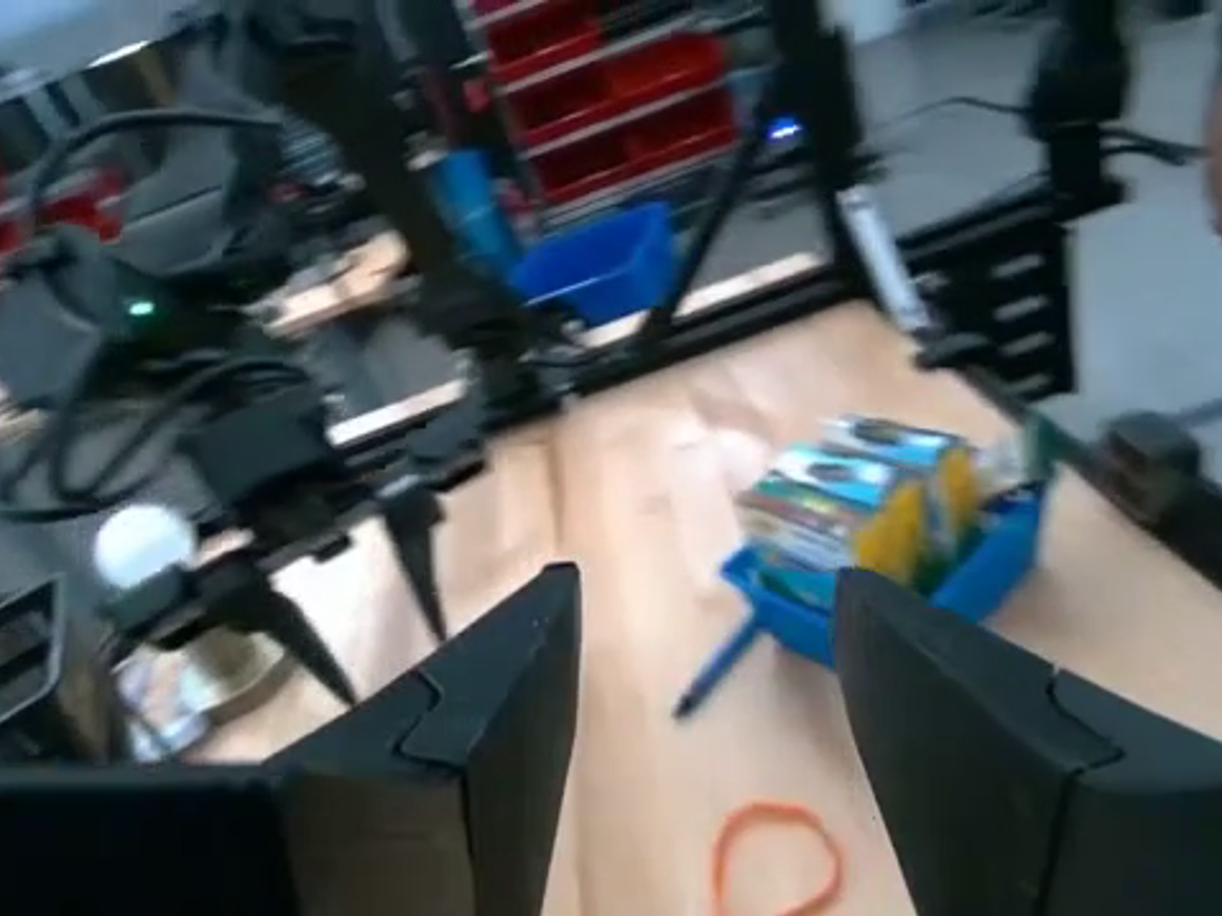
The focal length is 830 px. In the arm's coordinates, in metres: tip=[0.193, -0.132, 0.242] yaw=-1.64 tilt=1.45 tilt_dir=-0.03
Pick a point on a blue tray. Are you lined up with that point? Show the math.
Blue tray: pixel (993, 560)
Going straight down, the gripper lands: below the image
Offset right in the image: about 0.110 m
Offset up in the image: about 0.253 m
Image right, in the arm's axes = (cos(yaw), sin(yaw)) = (cos(-1.64), sin(-1.64)) = (-0.069, -0.998)
Image up, in the arm's axes = (-sin(yaw), cos(yaw)) = (0.998, -0.069)
Move = offset right * image right + offset up * image up = 0.110 * (-0.069, -0.998) + 0.253 * (0.998, -0.069) = (0.245, -0.127) m
New position = tip + move = (0.193, -0.132) + (0.245, -0.127) = (0.438, -0.259) m
Length of the move = sqrt(0.245^2 + (-0.127)^2) = 0.276 m
Lined up (within 0.02 m)? 0.276 >= 0.02, so no
